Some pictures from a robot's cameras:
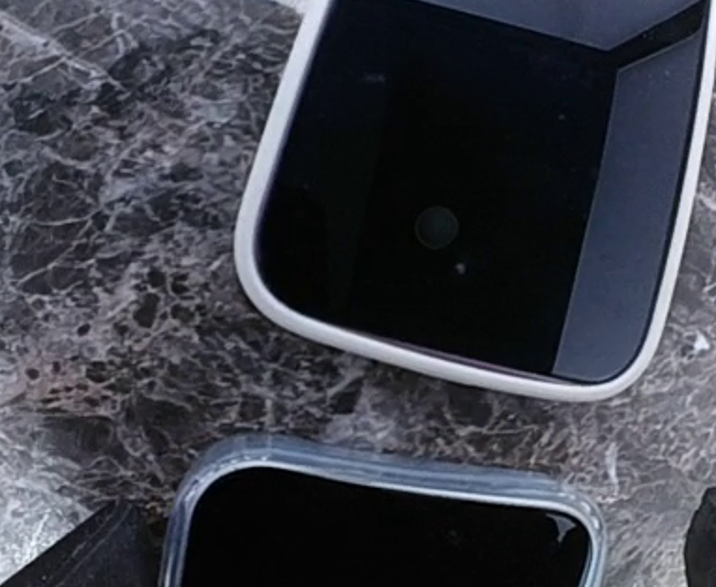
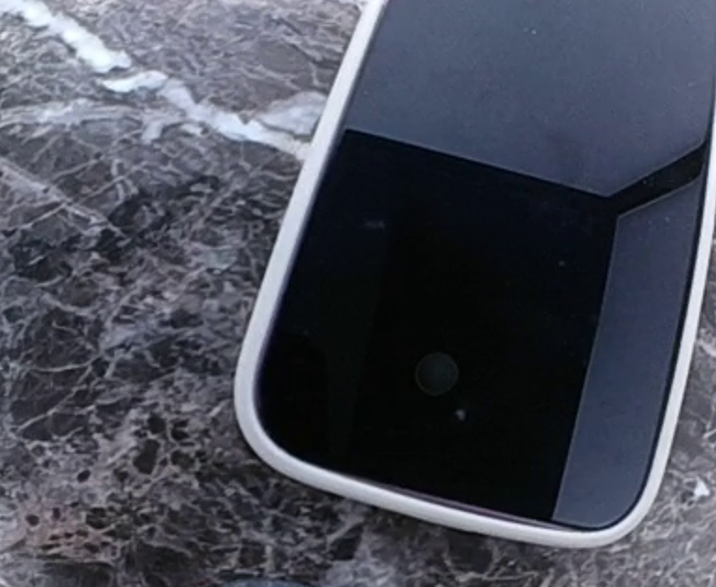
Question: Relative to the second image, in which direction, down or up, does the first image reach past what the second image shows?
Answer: down

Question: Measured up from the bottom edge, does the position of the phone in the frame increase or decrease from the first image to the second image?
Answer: decrease

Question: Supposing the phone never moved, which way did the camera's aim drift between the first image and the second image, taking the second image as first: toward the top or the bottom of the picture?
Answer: the bottom

